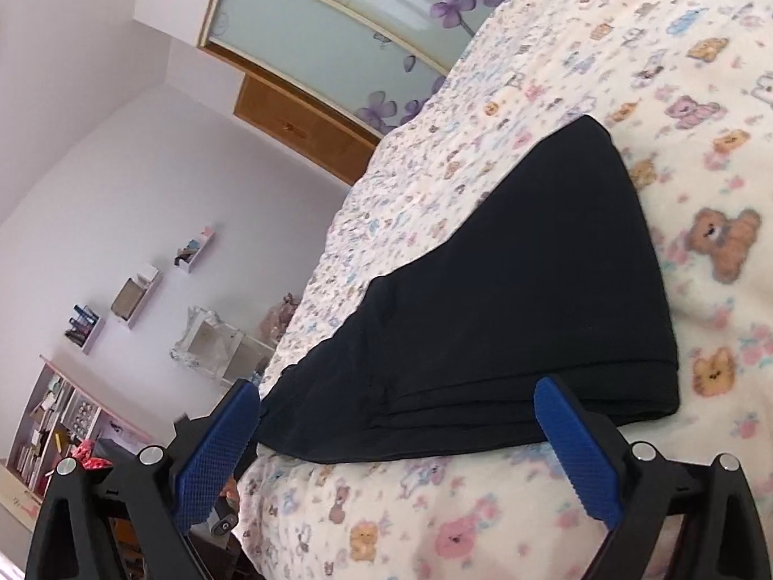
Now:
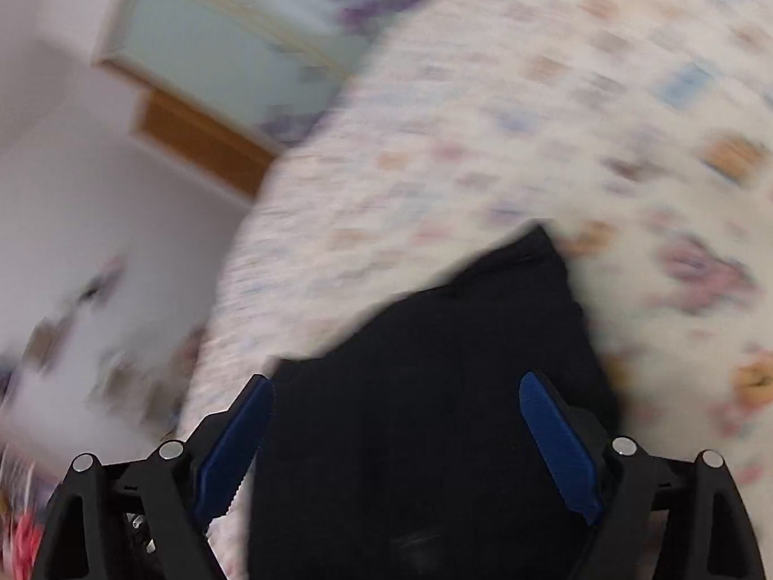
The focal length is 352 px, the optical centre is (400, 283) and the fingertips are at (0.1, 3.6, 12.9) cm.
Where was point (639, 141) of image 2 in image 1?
[653, 58]
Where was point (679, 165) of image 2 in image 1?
[673, 63]
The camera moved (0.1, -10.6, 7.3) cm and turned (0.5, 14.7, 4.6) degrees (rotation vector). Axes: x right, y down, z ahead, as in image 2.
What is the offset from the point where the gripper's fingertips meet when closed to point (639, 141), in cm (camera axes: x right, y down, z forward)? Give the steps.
Match in image 1: (653, 58)
Lens distortion: too large to triangulate
Depth ≈ 13.6 cm
Right of the camera ≈ 12.1 cm
Down from the camera ≈ -7.2 cm
Offset = (right, down, depth) - fingertips = (12.1, -7.2, 13.6) - (0.1, 3.6, 12.9) = (12.0, -10.8, 0.7) cm
Would closing now pinch that exact spot? no
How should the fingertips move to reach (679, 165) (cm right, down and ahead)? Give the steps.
Match in image 1: (673, 63)
Lens distortion: too large to triangulate
Depth ≈ 11.3 cm
Right of the camera ≈ 12.5 cm
Down from the camera ≈ -5.3 cm
Offset = (right, down, depth) - fingertips = (12.5, -5.3, 11.3) - (0.1, 3.6, 12.9) = (12.4, -8.9, -1.6) cm
Would closing now pinch that exact spot? no
